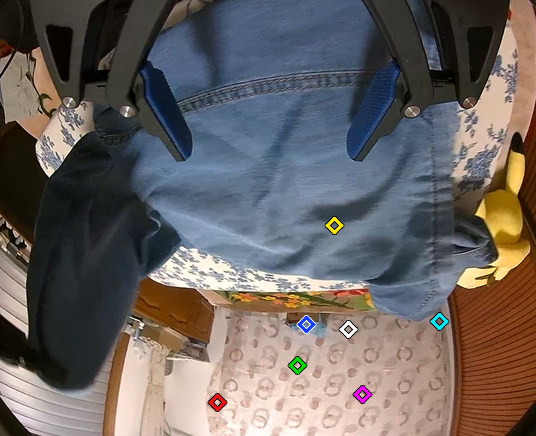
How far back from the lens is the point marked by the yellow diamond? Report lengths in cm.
17
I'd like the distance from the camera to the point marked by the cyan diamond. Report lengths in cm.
146
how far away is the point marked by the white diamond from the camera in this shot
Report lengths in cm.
173
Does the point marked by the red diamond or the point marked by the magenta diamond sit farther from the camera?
point marked by the red diamond
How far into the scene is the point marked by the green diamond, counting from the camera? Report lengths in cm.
166
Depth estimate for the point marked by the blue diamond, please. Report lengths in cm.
173
